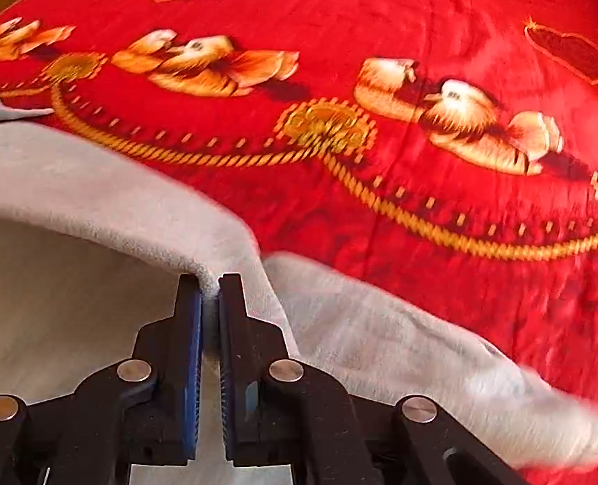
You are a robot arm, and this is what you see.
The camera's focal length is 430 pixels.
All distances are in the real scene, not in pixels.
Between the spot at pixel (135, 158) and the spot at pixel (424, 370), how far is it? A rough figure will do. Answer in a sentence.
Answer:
The Euclidean distance from the spot at pixel (424, 370) to the spot at pixel (135, 158) measures 26 cm.
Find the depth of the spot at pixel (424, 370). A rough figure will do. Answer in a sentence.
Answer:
The depth of the spot at pixel (424, 370) is 22 cm.
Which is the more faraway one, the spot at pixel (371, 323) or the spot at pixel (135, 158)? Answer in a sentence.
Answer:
Out of the spot at pixel (371, 323) and the spot at pixel (135, 158), the one further from the camera is the spot at pixel (135, 158).
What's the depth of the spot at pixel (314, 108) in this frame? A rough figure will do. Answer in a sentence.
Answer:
The distance from the camera to the spot at pixel (314, 108) is 36 cm.
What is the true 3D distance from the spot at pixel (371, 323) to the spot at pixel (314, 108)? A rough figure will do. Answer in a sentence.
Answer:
A string stretched from the spot at pixel (371, 323) to the spot at pixel (314, 108) would measure 20 cm.
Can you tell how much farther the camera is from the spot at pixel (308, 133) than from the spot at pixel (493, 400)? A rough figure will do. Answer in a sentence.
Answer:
The additional distance from the camera to the spot at pixel (308, 133), beyond the spot at pixel (493, 400), is 13 cm.
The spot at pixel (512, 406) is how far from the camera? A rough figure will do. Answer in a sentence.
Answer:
In camera coordinates, the spot at pixel (512, 406) has a depth of 21 cm.
